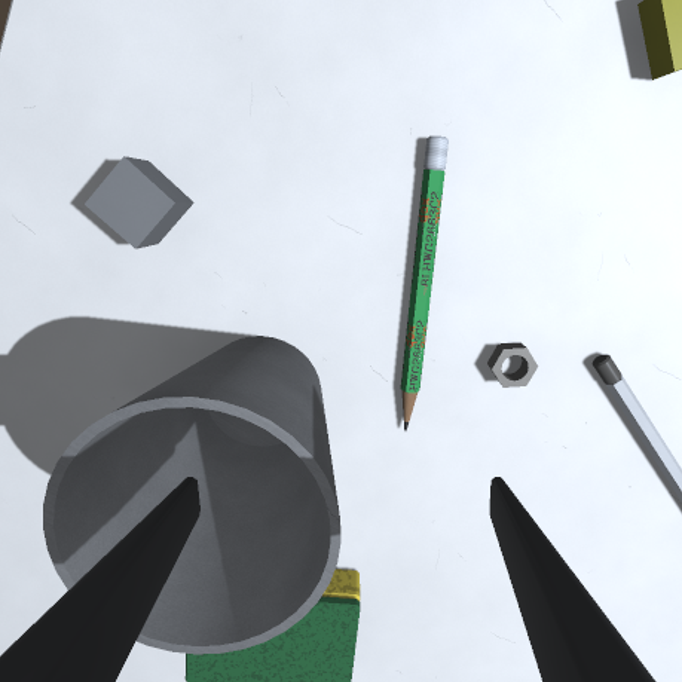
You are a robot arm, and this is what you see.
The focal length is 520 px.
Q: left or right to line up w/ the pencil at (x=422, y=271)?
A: I'm going with right.
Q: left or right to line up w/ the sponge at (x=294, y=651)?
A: I'm going with left.
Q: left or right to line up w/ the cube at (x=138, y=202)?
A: I'm going with left.
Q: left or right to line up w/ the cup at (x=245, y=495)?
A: I'm going with left.
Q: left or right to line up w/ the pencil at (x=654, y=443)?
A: I'm going with right.
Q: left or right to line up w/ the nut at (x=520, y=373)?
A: I'm going with right.
